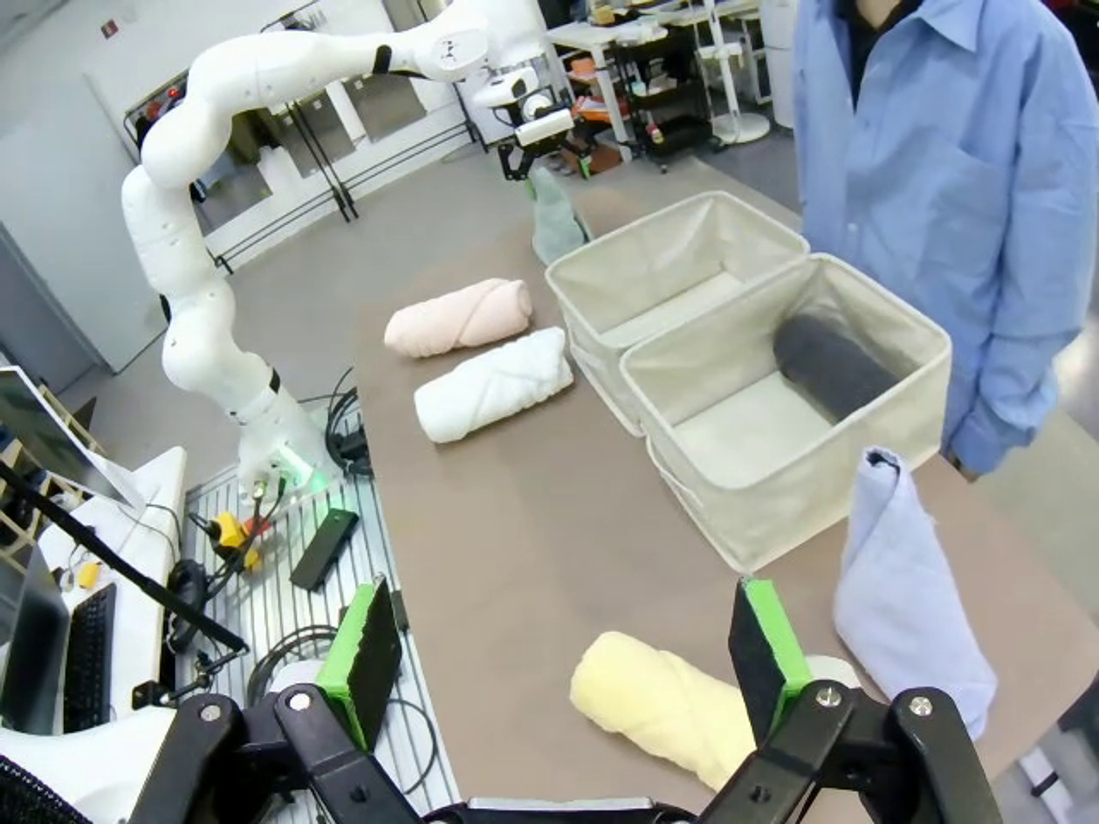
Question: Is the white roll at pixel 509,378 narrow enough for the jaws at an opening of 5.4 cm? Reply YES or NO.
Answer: NO

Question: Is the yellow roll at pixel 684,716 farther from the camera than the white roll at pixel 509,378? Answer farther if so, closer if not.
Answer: closer

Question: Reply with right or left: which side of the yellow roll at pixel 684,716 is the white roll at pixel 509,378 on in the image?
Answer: left

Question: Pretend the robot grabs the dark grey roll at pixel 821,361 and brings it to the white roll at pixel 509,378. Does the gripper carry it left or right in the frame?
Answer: left

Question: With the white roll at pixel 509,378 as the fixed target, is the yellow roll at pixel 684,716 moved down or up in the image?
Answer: up

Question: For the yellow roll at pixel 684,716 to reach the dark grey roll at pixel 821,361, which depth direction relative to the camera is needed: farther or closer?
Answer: farther

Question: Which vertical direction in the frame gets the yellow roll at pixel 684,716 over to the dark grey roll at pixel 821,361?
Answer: up

